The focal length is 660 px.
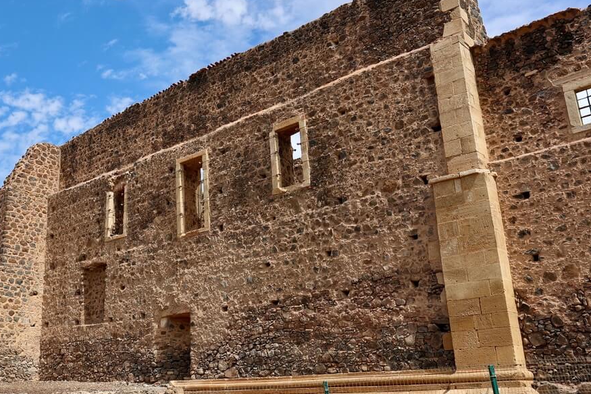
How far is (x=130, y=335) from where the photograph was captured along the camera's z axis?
1536cm

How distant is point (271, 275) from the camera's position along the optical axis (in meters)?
13.1

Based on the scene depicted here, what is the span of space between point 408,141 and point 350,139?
1.18 m

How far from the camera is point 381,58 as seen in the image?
12789mm

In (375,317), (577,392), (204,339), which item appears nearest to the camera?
(577,392)

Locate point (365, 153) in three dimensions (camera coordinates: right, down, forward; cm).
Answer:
(124, -80, 1234)

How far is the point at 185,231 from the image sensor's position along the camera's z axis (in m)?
14.9

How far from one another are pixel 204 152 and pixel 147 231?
8.16ft

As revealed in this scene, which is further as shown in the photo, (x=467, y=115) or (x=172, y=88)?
(x=172, y=88)

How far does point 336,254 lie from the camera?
12.3 meters

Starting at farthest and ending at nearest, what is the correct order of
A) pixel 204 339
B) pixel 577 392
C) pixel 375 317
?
1. pixel 204 339
2. pixel 375 317
3. pixel 577 392

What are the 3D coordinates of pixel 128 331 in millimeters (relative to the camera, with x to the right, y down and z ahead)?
(-3972, 3222, 15407)

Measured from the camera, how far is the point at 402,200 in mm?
11742

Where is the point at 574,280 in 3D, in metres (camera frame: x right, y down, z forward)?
(4.03, 1.23, 10.43)

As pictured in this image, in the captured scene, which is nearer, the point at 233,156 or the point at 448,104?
the point at 448,104

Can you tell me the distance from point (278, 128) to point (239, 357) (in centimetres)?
471

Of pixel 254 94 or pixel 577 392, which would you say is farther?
pixel 254 94

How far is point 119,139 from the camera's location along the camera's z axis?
56.7 feet

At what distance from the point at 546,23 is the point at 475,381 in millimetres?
5916

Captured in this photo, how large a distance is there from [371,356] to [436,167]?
3363mm

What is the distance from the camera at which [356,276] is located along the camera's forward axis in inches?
471

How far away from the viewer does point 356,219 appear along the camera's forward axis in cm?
1214

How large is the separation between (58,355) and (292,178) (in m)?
8.54
